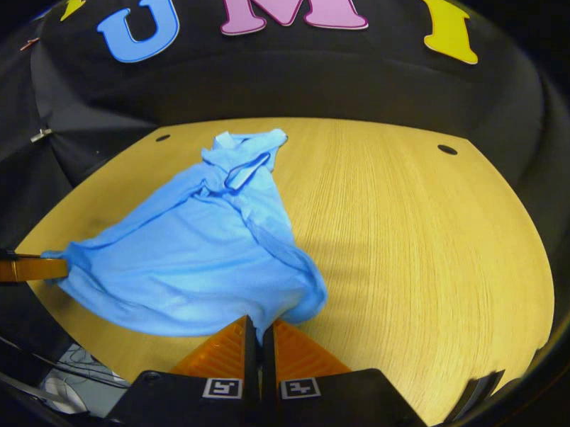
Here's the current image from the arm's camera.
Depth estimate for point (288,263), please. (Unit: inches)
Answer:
8.4 inches
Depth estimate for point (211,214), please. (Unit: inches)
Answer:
11.0 inches
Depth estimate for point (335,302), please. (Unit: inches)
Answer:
7.1 inches
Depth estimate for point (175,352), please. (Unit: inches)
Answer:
5.5 inches
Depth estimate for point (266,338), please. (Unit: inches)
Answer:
4.3 inches
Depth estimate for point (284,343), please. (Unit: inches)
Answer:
4.1 inches
